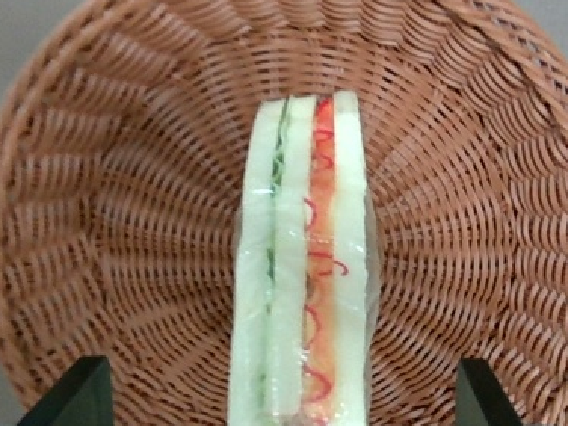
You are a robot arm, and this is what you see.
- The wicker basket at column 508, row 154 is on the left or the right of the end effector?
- Right.
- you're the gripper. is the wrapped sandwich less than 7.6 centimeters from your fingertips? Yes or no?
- Yes.
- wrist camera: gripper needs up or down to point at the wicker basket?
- Up.
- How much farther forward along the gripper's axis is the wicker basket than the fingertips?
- 13.5 centimeters.
